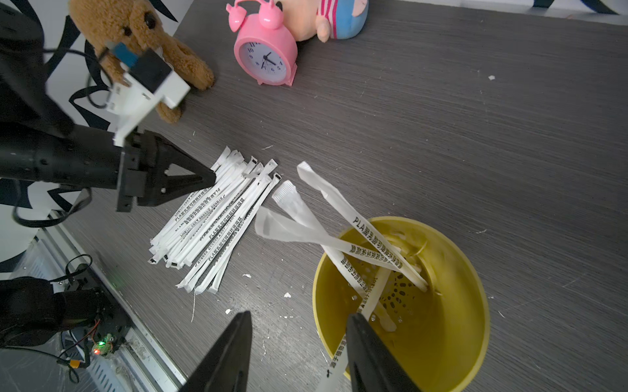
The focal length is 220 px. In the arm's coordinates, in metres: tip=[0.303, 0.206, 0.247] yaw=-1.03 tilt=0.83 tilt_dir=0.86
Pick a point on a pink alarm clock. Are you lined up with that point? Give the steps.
Pink alarm clock: at (265, 48)
Spot straight below the gripper: (357, 289)
Error right in the picture ≈ -0.115 m
Error up in the picture ≈ 0.344 m
Picture right, in the arm's axes = (cos(yaw), sin(yaw)) = (cos(-1.03), sin(-1.03)) = (0.515, -0.857)
Picture up, in the arm's axes = (-sin(yaw), cos(yaw)) = (0.857, 0.515)
Move = error right × picture right + error up × picture up = -0.115 × (0.515, -0.857) + 0.344 × (0.857, 0.515) = (0.236, 0.276) m
New position = tip + move = (0.303, 0.206) + (0.236, 0.276) = (0.539, 0.482) m
Length of the move = √(0.236² + 0.276²) = 0.363 m
Lined up (within 0.02 m)? 0.363 ≥ 0.02, so no
